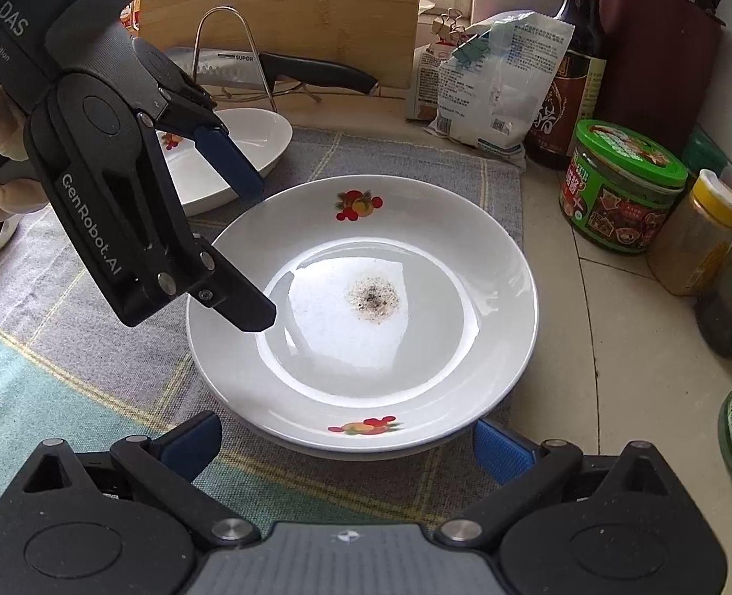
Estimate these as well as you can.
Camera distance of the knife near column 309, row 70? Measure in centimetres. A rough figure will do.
Approximately 34 cm

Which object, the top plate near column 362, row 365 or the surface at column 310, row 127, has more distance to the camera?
The surface at column 310, row 127

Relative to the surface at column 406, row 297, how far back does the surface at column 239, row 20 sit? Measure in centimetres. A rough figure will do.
Approximately 14 cm

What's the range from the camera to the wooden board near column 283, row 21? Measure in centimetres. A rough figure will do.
Approximately 33 cm

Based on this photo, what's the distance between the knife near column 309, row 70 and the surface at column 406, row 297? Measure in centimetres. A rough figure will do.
Approximately 28 cm

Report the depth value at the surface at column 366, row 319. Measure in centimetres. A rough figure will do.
Approximately 18 cm

